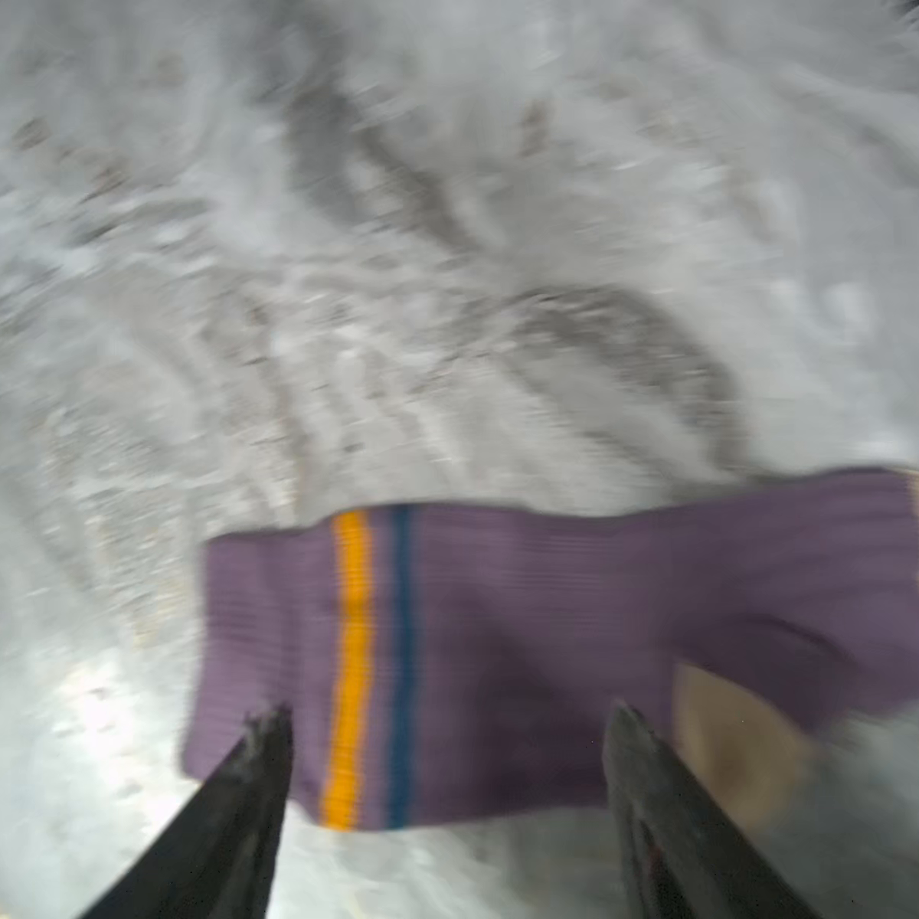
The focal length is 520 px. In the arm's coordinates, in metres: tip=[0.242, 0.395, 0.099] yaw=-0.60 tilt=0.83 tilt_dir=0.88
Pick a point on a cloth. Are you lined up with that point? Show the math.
Cloth: pixel (448, 633)
Where the gripper would land if lowered vertically: (419, 699)
Gap right in the picture ~ 0.010 m
Gap up in the picture ~ 0.020 m
Picture right, in the arm's axes = (cos(yaw), sin(yaw)) = (cos(-0.60), sin(-0.60)) = (0.825, -0.565)
Picture up, in the arm's axes = (-sin(yaw), cos(yaw)) = (0.565, 0.825)
Move = gap right * picture right + gap up * picture up = 0.010 * (0.825, -0.565) + 0.020 * (0.565, 0.825) = (0.020, 0.011) m
New position = tip + move = (0.242, 0.395) + (0.020, 0.011) = (0.262, 0.406) m
Distance to move = sqrt(0.020**2 + 0.011**2) = 0.023 m
Lined up (within 0.02 m)? 0.023 >= 0.02, so no
